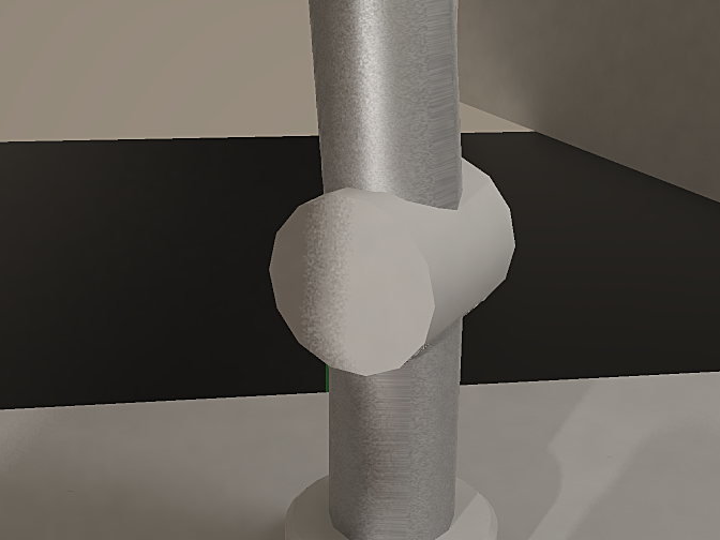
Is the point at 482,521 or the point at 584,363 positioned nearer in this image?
the point at 482,521

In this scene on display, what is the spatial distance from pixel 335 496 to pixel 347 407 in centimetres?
5.8

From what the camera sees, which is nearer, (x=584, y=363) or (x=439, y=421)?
(x=439, y=421)

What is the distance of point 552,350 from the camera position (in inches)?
109.69

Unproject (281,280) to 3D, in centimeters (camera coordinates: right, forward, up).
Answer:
(-3.8, 56.0, -0.5)

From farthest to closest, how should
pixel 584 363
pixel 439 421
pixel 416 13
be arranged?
pixel 584 363, pixel 439 421, pixel 416 13

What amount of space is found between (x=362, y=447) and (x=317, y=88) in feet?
0.598

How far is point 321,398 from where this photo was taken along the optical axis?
84.1 cm

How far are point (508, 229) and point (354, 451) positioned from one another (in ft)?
0.457

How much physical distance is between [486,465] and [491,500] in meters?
0.043

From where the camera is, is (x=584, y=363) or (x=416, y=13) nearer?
(x=416, y=13)

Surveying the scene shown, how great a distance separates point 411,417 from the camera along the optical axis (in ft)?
1.888

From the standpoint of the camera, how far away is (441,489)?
603 millimetres

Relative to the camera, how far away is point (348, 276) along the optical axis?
1.770 feet

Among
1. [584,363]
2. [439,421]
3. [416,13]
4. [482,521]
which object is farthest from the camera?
[584,363]

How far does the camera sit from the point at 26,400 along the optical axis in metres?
2.527

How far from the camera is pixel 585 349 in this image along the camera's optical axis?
2.793 m

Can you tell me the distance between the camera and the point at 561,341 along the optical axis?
284.1 centimetres

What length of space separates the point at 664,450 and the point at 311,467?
9.41 inches

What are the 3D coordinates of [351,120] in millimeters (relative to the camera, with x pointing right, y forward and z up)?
(-4, 530, 69)

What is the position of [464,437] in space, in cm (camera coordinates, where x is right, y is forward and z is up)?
(7.2, 78.6, -11.5)

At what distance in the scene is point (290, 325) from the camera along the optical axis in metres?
0.566

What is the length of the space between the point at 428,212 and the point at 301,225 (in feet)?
0.198
